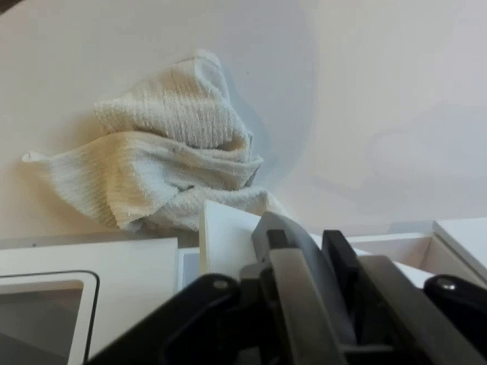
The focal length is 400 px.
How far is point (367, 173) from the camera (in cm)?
42.7
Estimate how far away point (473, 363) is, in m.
0.079
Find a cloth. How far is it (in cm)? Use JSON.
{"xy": [169, 160], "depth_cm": 35.7}
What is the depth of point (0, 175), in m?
0.391
